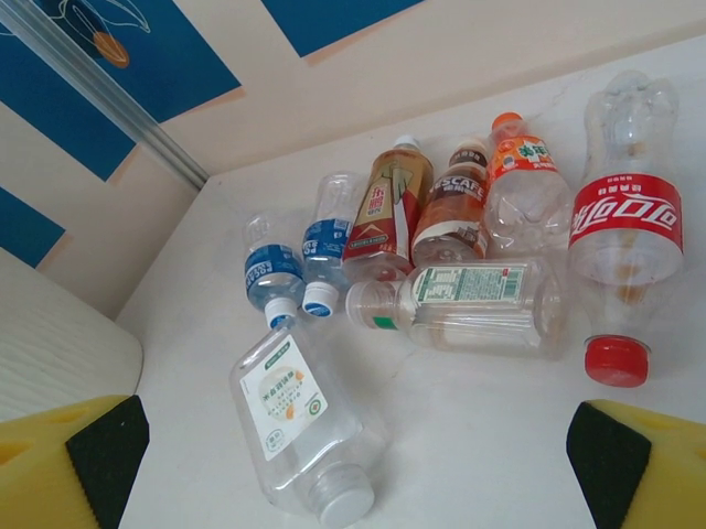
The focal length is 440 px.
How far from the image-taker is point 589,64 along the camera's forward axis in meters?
0.44

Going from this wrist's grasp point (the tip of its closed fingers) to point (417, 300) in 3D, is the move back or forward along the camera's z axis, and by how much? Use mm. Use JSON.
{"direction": "forward", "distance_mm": 214}

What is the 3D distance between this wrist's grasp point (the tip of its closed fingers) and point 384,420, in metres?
0.25

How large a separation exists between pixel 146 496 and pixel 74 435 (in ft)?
1.41

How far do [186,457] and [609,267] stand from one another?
402 millimetres

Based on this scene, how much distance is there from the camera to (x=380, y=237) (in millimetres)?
361

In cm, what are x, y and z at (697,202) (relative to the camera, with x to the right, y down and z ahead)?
(24.2, -4.4, 30.0)

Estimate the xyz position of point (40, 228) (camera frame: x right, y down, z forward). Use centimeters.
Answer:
(-49.1, -5.7, 67.8)

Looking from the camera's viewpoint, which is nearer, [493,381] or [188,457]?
[493,381]

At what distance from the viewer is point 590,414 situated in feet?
0.28

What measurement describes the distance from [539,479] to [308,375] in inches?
6.64

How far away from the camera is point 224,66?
0.62 m

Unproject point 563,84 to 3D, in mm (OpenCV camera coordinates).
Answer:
(221, -188, 448)

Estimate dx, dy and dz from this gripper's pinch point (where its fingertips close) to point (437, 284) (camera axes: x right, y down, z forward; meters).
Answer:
(0.060, -0.019, 0.213)

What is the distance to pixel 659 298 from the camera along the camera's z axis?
0.888 feet

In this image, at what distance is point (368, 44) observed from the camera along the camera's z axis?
1.695 ft

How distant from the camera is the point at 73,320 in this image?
1.598 ft

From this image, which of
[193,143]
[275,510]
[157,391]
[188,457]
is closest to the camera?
[275,510]

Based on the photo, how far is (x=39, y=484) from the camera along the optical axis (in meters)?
0.06

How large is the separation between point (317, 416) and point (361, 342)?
0.10 metres

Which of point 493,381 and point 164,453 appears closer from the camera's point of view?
point 493,381

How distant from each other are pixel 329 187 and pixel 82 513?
0.42 meters

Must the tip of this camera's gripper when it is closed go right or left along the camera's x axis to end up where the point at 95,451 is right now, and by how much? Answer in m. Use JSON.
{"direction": "left", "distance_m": 0.048}

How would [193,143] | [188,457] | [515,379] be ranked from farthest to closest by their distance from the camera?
1. [193,143]
2. [188,457]
3. [515,379]

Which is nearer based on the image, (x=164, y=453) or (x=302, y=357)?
(x=302, y=357)

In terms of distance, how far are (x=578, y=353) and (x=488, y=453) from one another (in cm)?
8.9

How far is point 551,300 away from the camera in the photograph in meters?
0.28
